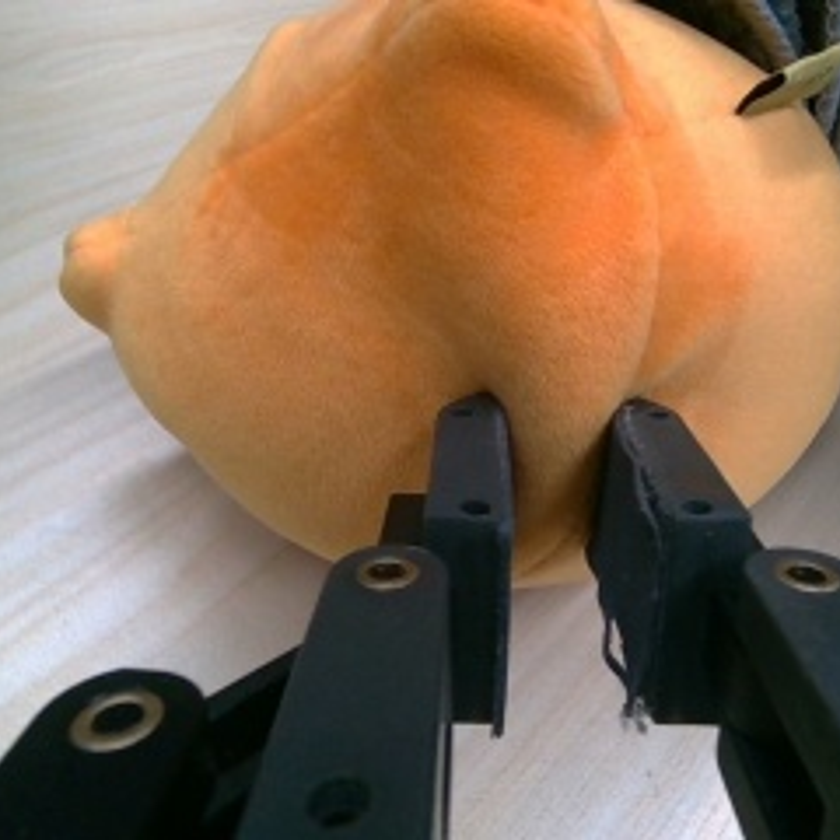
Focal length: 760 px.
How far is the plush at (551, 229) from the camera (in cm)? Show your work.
Physical size ≈ 10.1 cm
Edges: (264, 517), (727, 54)
Size in pixels = √((727 - 264)² + (517 - 54)²) = 655 px
Depth = focal length × physical size / size in pixels = 760 × 10.1 / 655 = 11.7 cm
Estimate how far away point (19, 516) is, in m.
0.158
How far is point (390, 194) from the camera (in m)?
0.111
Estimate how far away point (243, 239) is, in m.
0.117
